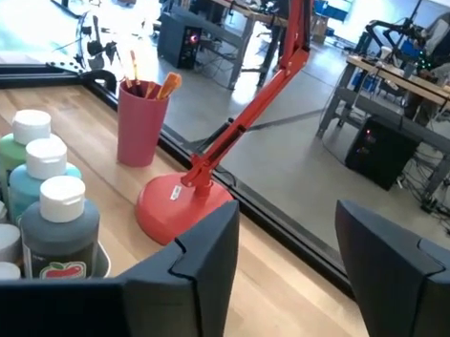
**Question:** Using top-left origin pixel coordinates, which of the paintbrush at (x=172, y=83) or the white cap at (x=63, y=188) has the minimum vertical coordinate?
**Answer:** the paintbrush

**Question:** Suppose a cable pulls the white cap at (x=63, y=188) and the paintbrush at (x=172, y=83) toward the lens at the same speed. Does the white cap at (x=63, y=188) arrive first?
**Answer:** yes

